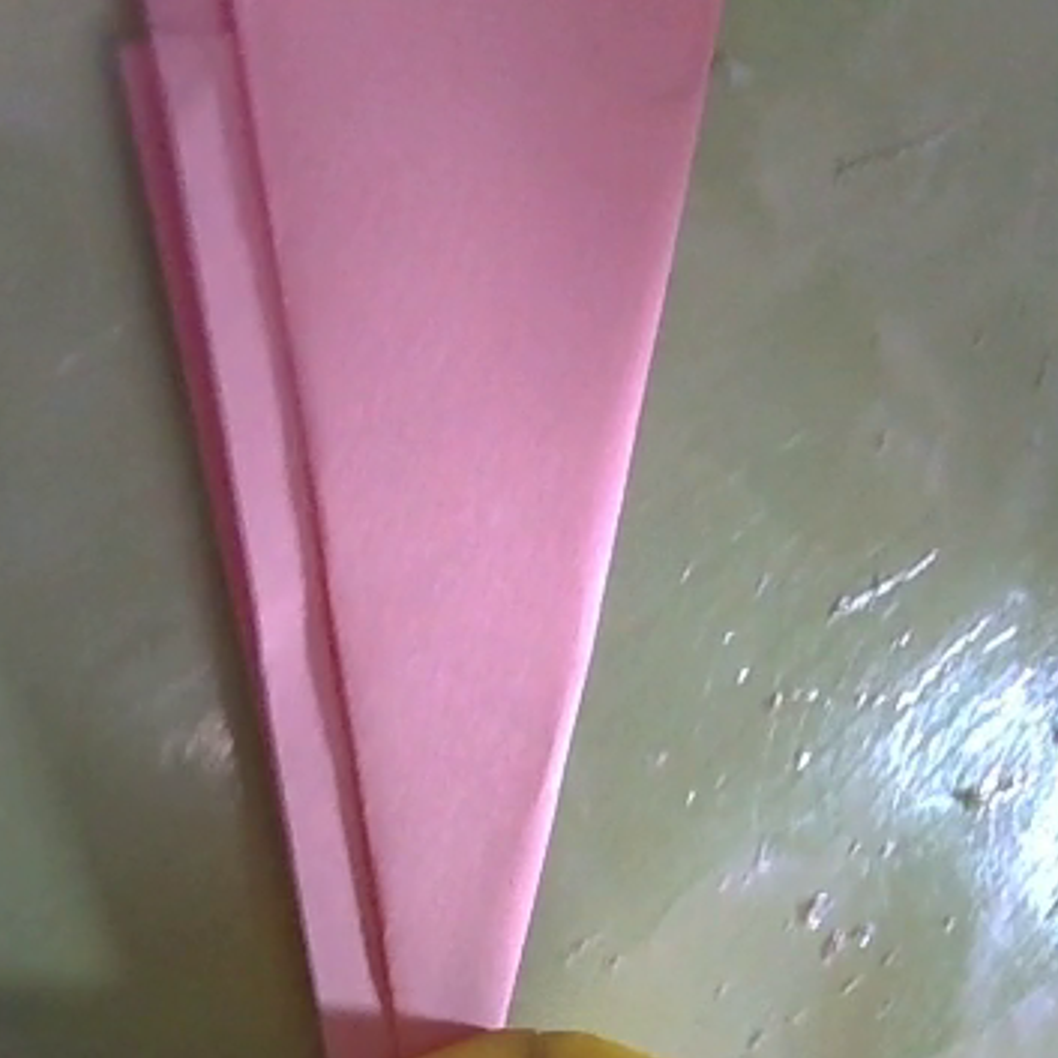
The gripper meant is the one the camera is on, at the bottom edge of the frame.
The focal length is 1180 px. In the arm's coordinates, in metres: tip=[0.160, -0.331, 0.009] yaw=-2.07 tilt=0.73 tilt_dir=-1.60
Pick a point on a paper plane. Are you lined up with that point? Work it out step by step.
Paper plane: pixel (463, 388)
Spot straight below the gripper: (535, 1023)
Error right in the picture ≈ -0.008 m
Error up in the picture ≈ 0.050 m
Picture right, in the arm's axes = (cos(yaw), sin(yaw)) = (cos(-2.07), sin(-2.07)) = (-0.479, -0.878)
Picture up, in the arm's axes = (-sin(yaw), cos(yaw)) = (0.878, -0.479)
Move = error right · picture right + error up · picture up = -0.008 · (-0.479, -0.878) + 0.050 · (0.878, -0.479) = (0.048, -0.017) m
Target = tip + move = (0.160, -0.331) + (0.048, -0.017) = (0.208, -0.348) m
Distance to move = √(0.048² + (-0.017)²) = 0.051 m
Lined up (within 0.02 m)? 0.051 ≥ 0.02, so no
